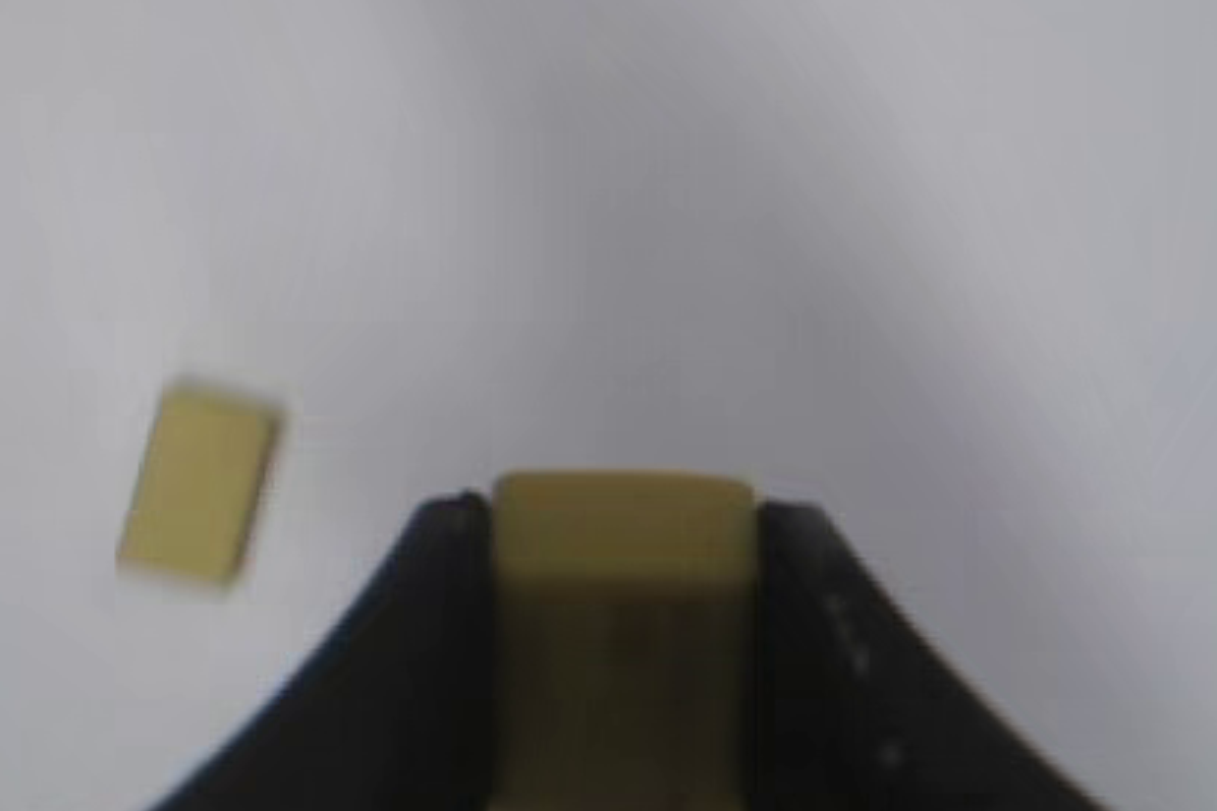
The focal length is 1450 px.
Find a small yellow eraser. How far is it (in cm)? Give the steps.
Pixel: (210, 449)
Opposite edges: (176, 572), (226, 393)
Size in the image = √((226 − 176)² + (572 − 393)²) = 186 px
True size ≈ 3.5 cm
Distance from the camera = focal length × true size ÷ size in the image = 1450 × 3.5 ÷ 186 = 27.3 cm
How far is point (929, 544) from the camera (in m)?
0.298
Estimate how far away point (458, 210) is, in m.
0.294
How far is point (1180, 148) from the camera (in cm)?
31.1
